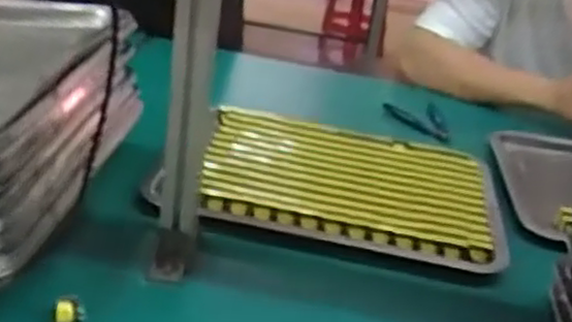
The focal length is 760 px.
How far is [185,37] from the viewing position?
0.626 meters

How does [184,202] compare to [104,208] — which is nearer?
[184,202]

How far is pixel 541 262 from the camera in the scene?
80.0 cm

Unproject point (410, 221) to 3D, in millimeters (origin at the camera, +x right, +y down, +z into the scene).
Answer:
(134, 65, 821)

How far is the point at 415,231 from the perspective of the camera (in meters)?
0.801

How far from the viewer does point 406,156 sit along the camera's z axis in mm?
991

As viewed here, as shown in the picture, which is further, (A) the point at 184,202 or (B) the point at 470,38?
(B) the point at 470,38

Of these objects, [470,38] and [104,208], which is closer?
[104,208]

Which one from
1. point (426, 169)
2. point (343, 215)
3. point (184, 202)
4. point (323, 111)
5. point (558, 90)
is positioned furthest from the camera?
point (323, 111)

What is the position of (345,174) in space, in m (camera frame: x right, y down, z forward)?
(0.071, 0.017, 0.913)

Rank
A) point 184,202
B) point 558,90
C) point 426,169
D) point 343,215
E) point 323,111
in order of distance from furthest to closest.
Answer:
point 323,111 → point 558,90 → point 426,169 → point 343,215 → point 184,202

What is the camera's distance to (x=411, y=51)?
1.311 meters

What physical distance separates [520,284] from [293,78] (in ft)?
2.313

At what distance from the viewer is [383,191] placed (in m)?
0.887

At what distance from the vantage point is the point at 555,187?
106.8 centimetres

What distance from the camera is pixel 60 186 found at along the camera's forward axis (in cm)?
64.4

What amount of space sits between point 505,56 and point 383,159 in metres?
0.534

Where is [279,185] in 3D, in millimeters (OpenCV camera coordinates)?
(-8, 27, 858)

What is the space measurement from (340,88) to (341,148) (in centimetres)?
32.5

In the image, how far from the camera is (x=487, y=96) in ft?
4.086

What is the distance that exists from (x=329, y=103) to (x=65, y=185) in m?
0.719

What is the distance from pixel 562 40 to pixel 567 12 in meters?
0.050

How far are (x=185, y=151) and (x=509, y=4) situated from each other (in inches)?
35.25
